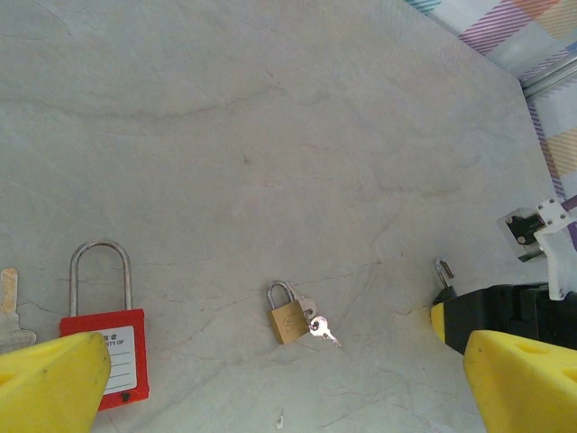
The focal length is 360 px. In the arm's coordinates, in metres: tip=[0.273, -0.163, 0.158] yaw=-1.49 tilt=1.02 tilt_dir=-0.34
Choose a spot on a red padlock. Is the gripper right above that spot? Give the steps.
Red padlock: at (121, 328)
Where the gripper would land: (147, 367)
Offset right in the picture ~ -0.021 m
Offset up in the picture ~ 0.017 m
Picture right, in the arm's axes = (cos(yaw), sin(yaw)) = (cos(-1.49), sin(-1.49)) = (0.081, -0.997)
Picture up, in the arm's axes = (-sin(yaw), cos(yaw)) = (0.997, 0.081)
Move = offset right * picture right + offset up * picture up = -0.021 * (0.081, -0.997) + 0.017 * (0.997, 0.081) = (0.015, 0.022) m
Target = tip + move = (0.273, -0.163) + (0.015, 0.022) = (0.288, -0.141) m
Length of the move = sqrt(0.015**2 + 0.022**2) = 0.027 m
Lined up (within 0.02 m)? 0.027 >= 0.02, so no
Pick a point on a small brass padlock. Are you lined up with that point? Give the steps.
Small brass padlock: at (287, 319)
Where the gripper would land: (147, 367)
Offset right in the picture ~ 0.087 m
Offset up in the picture ~ 0.032 m
Picture right, in the arm's axes = (cos(yaw), sin(yaw)) = (cos(-1.49), sin(-1.49)) = (0.081, -0.997)
Picture up, in the arm's axes = (-sin(yaw), cos(yaw)) = (0.997, 0.081)
Move = offset right * picture right + offset up * picture up = 0.087 * (0.081, -0.997) + 0.032 * (0.997, 0.081) = (0.039, -0.084) m
Target = tip + move = (0.273, -0.163) + (0.039, -0.084) = (0.312, -0.247) m
Length of the move = sqrt(0.039**2 + (-0.084)**2) = 0.093 m
Lined up (within 0.02 m)? 0.093 >= 0.02, so no
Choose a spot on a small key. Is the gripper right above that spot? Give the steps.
Small key: at (319, 325)
Where the gripper would land: (147, 367)
Offset right in the picture ~ 0.120 m
Offset up in the picture ~ 0.031 m
Picture right, in the arm's axes = (cos(yaw), sin(yaw)) = (cos(-1.49), sin(-1.49)) = (0.081, -0.997)
Picture up, in the arm's axes = (-sin(yaw), cos(yaw)) = (0.997, 0.081)
Move = offset right * picture right + offset up * picture up = 0.120 * (0.081, -0.997) + 0.031 * (0.997, 0.081) = (0.041, -0.117) m
Target = tip + move = (0.273, -0.163) + (0.041, -0.117) = (0.314, -0.280) m
Length of the move = sqrt(0.041**2 + (-0.117)**2) = 0.124 m
Lined up (within 0.02 m)? 0.124 >= 0.02, so no
